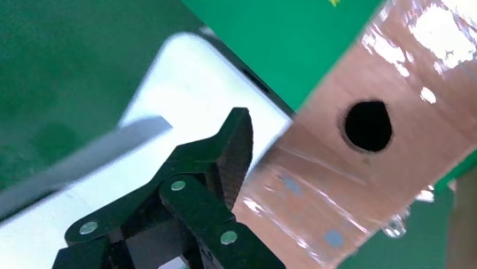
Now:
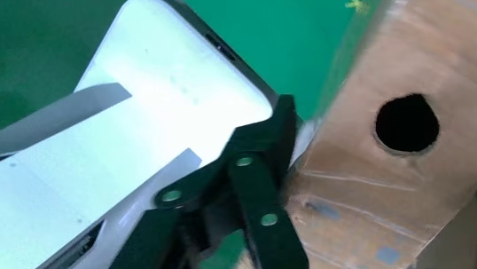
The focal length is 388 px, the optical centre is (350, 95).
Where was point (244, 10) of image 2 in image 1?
[281, 52]
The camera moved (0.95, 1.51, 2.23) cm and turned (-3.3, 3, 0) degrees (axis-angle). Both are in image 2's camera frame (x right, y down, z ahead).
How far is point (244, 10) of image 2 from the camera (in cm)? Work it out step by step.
Same point in image 1: (281, 52)
Lens distortion: small
Without the rotation = (281, 52) rotated by (3.3, -3, 0) degrees = (259, 29)
Parallax in y = 29 - 10 = 19 px
Pixels from centre = 29 - 95 = -66 px
Depth = (focal length × move down - pixels from centre × move ahead) / parallax = (388 × 1.51 - (-66) × 2.23) / 19 = (585.88 - (-147.18)) / 19 = 733.06 / 19 = 38.6 cm
